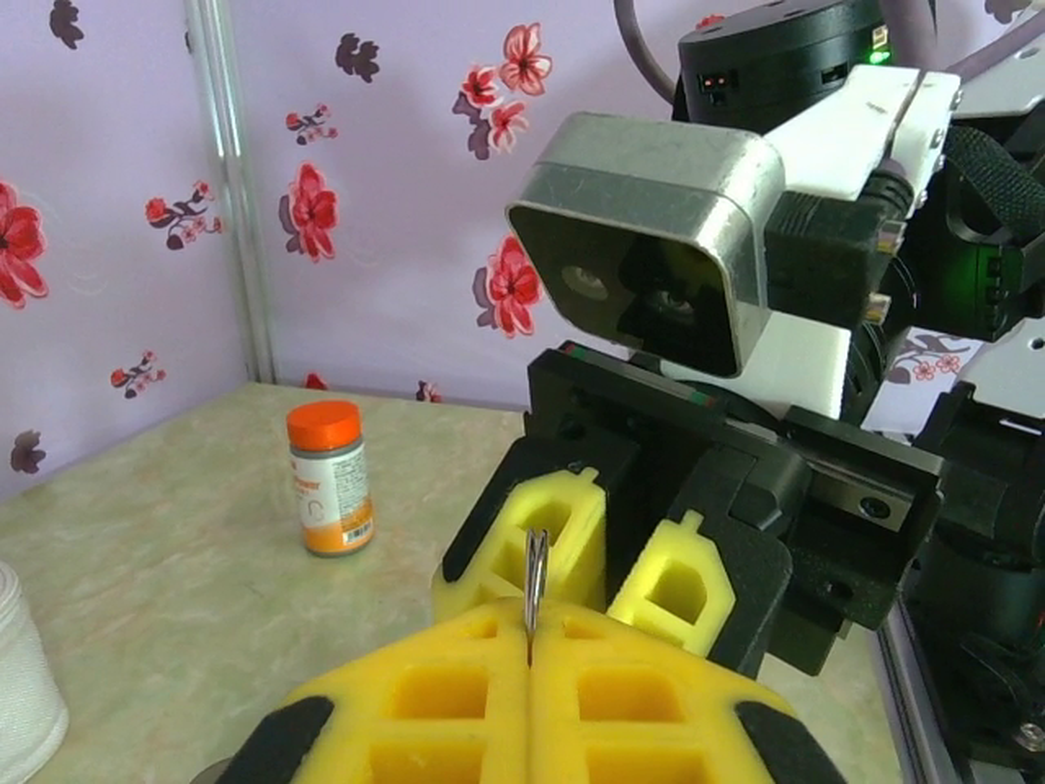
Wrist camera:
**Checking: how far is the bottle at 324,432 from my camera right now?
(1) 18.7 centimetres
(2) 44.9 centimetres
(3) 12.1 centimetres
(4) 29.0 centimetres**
2

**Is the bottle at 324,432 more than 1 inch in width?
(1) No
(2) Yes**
2

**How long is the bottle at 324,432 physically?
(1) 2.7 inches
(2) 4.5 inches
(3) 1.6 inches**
2

